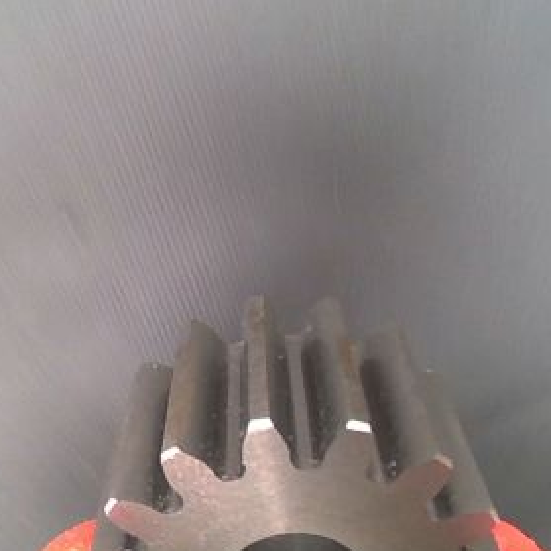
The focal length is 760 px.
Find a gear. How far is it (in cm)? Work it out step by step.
Pixel: (300, 516)
Edge pixels: (105, 504), (490, 504)
Apparent size = 490 - 105 = 385 px
Actual size ≈ 3.7 cm
Depth = focal length * actual size / apparent size = 760 * 3.7 / 385 = 7.3 cm
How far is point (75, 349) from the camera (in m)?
0.145
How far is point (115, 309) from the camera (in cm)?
14.2
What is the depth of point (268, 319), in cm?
8.8
